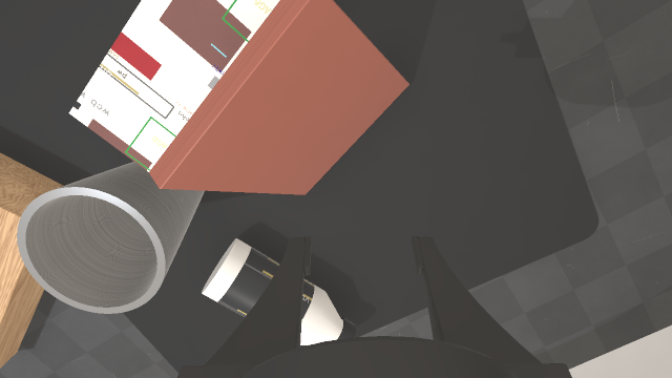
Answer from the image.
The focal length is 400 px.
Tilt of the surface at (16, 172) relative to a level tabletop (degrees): 90
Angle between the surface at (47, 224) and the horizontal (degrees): 83
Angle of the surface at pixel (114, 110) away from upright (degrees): 90
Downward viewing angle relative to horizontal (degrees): 68
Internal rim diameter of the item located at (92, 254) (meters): 0.07
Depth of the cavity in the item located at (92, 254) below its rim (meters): 0.12
